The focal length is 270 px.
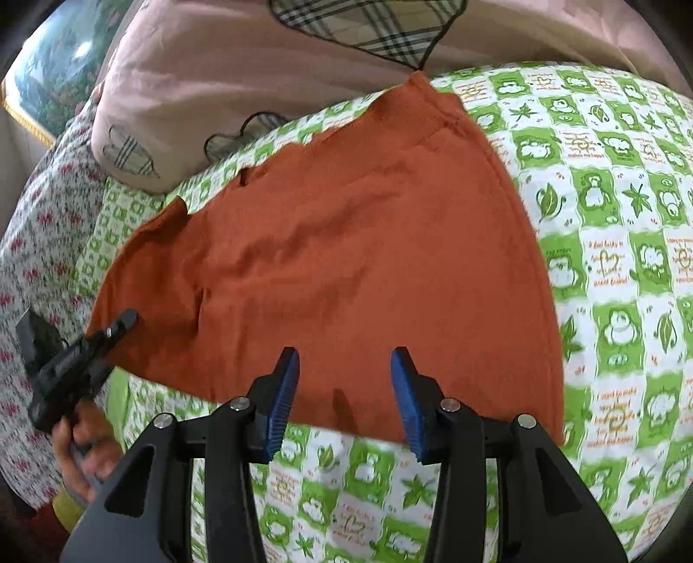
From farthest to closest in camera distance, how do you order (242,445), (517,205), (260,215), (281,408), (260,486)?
1. (260,215)
2. (260,486)
3. (517,205)
4. (281,408)
5. (242,445)

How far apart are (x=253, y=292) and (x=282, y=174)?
126 millimetres

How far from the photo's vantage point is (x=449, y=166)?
156 millimetres

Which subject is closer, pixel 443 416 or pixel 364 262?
pixel 443 416

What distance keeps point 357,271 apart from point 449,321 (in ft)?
0.239

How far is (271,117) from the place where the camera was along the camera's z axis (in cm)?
29.1

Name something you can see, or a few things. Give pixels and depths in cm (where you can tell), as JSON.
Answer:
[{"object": "orange knit garment", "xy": [346, 243], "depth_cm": 19.6}, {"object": "pink quilt", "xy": [260, 65], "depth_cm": 21.3}, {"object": "green-and-white patterned bedsheet", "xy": [606, 217]}]

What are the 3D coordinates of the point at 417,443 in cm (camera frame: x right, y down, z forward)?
(2.2, 4.7, 6.7)

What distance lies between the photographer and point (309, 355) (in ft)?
0.615

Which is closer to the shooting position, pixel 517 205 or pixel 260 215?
pixel 517 205

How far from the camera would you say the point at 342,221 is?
0.203 metres

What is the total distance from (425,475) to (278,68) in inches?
15.25

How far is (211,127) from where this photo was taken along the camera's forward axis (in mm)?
309

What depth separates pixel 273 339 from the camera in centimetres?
20.6

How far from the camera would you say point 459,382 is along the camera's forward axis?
12.5 cm

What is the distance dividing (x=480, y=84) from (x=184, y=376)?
0.410 m

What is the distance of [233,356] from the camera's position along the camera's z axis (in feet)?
0.728

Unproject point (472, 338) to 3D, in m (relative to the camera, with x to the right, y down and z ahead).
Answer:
(0.069, 0.028, 0.129)
